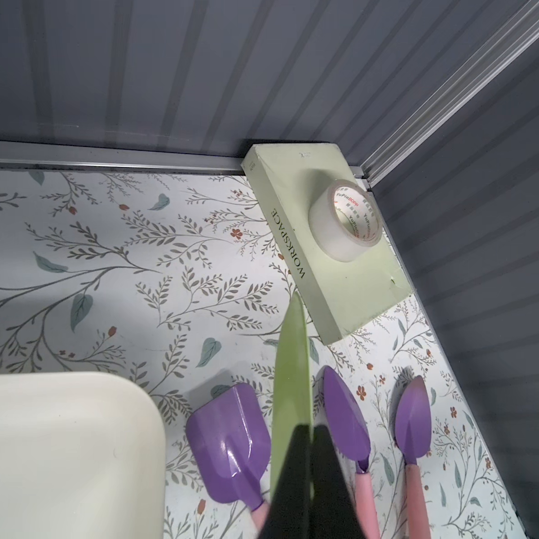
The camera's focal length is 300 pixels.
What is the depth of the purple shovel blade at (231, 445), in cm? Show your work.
True span ≈ 10.2 cm
Edges: (215, 399), (254, 509)
Apparent span = √((254 - 215)² + (509 - 399)²) = 117 px
Depth = focal length · true span / apparent span = 300 · 10.2 / 117 = 26.2 cm
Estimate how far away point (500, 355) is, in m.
0.538
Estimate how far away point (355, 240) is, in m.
0.384
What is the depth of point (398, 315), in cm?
51.0
